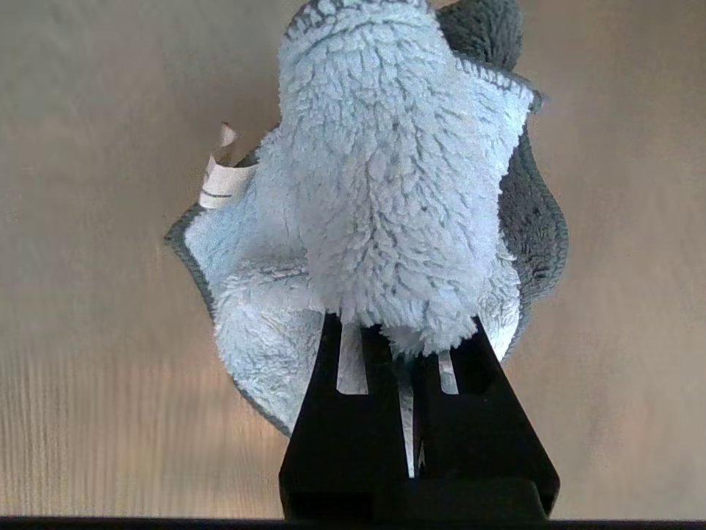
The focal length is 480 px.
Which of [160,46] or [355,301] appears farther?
[160,46]

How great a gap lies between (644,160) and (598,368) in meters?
0.14

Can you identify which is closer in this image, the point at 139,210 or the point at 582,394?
the point at 139,210

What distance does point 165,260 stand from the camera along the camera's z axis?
240 millimetres

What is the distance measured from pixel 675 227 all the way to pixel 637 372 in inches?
4.02

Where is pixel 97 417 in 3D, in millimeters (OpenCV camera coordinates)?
(-135, 80, 248)

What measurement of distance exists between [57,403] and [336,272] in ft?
0.71

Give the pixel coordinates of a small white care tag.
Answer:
(220, 177)

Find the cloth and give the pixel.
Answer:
[387,207]

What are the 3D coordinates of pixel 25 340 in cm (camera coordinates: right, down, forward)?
(-16.1, 3.7, 23.2)

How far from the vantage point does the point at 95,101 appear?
0.22 m

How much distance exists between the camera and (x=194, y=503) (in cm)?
26.9

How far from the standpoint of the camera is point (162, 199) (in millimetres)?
231

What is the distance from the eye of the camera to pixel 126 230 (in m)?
0.23

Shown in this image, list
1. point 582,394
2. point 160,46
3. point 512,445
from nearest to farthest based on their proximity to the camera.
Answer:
point 512,445
point 160,46
point 582,394

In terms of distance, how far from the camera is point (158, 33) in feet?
0.71

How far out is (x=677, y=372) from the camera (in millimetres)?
339

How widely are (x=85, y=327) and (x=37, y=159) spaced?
0.08m

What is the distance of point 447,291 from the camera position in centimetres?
9.7
